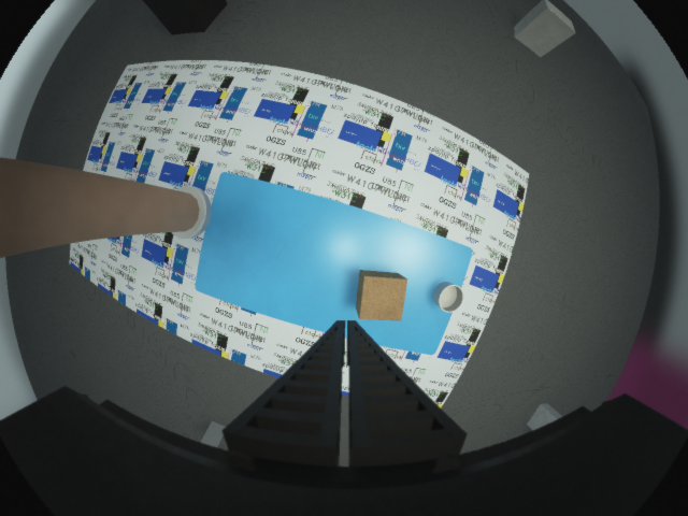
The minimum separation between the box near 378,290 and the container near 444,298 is 69mm.
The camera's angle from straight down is 8°.
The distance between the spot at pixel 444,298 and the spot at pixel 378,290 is 140mm.
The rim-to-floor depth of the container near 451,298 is 20mm.
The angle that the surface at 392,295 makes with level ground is 0°.
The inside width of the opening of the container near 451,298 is 44mm.
